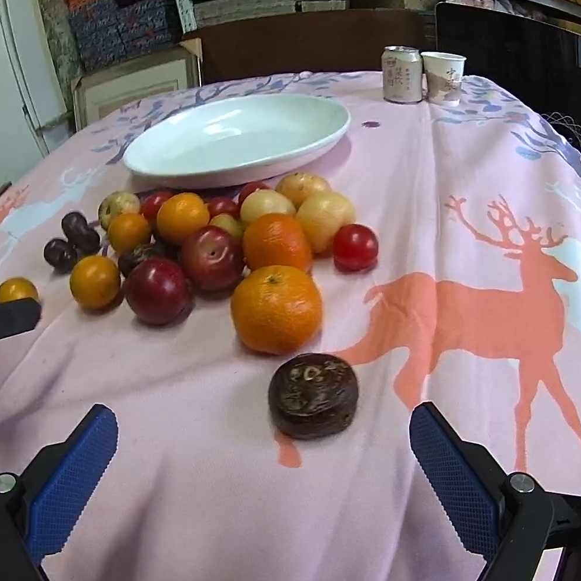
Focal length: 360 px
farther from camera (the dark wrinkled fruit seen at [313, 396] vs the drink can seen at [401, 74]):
the drink can
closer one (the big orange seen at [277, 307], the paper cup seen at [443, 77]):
the big orange
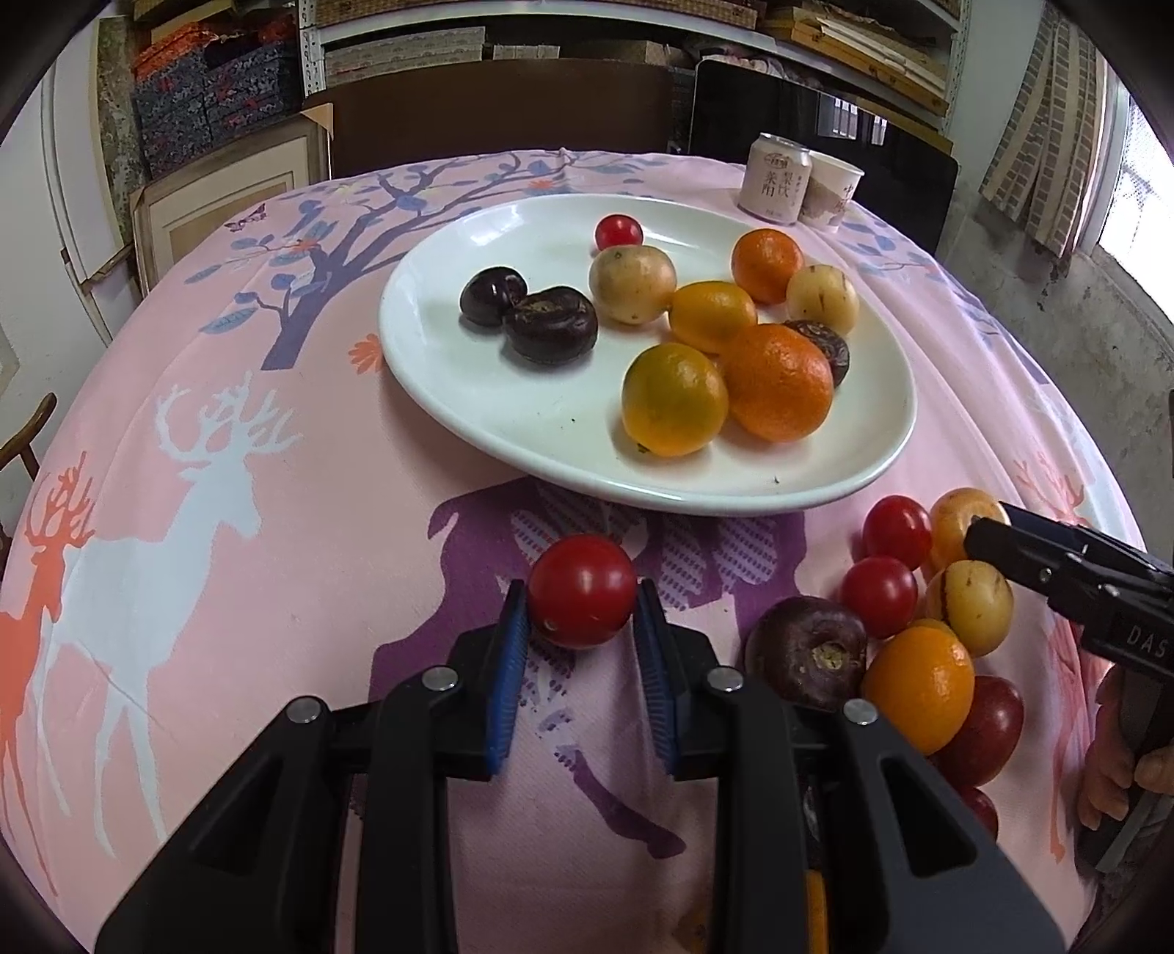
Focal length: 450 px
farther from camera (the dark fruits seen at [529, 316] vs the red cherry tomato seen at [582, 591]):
the dark fruits
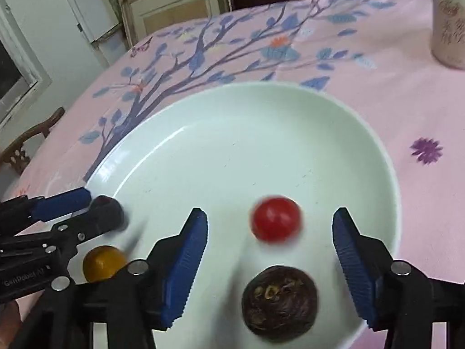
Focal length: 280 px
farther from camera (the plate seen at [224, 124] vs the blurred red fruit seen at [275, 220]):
the plate
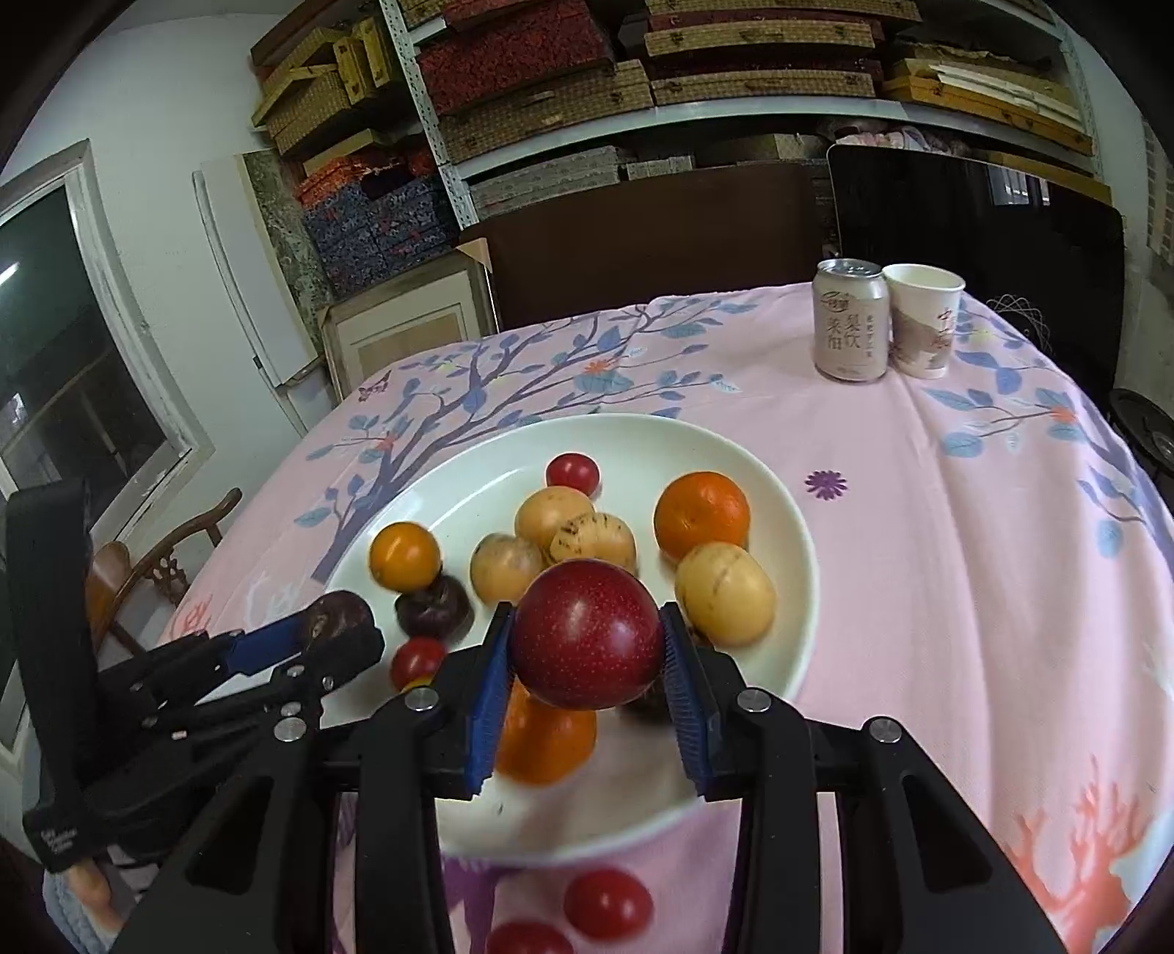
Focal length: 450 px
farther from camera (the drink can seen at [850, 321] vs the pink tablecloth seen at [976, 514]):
the drink can
